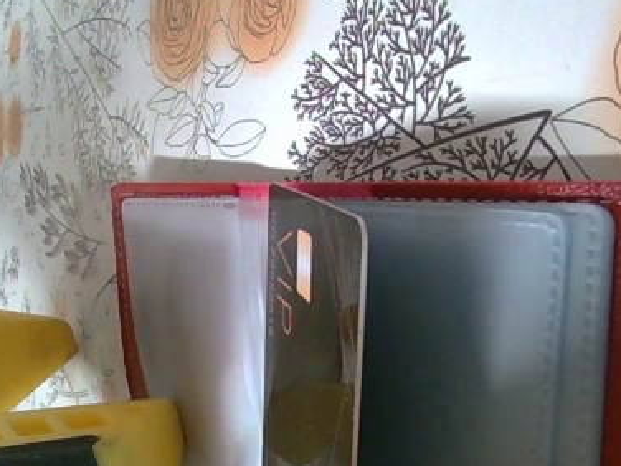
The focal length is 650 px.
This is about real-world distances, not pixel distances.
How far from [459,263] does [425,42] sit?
0.134 feet

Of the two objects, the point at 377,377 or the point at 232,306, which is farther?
the point at 232,306

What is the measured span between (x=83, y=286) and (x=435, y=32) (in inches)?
7.07

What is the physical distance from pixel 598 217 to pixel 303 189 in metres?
0.07

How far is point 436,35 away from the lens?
10.6 cm

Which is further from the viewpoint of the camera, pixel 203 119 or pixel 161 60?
pixel 161 60

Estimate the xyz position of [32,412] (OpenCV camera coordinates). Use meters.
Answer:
(-0.062, 0.040, 0.143)

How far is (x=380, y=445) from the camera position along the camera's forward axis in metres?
0.10

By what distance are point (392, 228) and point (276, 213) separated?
0.03 metres

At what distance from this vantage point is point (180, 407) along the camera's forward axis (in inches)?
6.46

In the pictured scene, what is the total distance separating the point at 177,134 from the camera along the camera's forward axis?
0.18 meters

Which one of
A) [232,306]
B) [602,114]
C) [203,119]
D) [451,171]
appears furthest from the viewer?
[203,119]

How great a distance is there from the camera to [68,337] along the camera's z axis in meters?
0.25

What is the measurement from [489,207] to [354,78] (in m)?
0.05

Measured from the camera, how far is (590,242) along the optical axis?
7.5 centimetres

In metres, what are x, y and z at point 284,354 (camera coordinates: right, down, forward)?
(-0.004, 0.022, 0.114)

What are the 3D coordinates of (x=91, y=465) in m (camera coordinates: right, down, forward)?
(-0.044, 0.046, 0.128)

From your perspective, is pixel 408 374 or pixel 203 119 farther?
pixel 203 119

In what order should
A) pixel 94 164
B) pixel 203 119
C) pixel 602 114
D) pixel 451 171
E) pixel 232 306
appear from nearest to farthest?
1. pixel 602 114
2. pixel 451 171
3. pixel 232 306
4. pixel 203 119
5. pixel 94 164

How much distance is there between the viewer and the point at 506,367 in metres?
0.08

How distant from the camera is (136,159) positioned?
0.668ft

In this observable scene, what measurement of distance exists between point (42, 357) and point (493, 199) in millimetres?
200

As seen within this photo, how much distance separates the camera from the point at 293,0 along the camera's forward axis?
0.14m
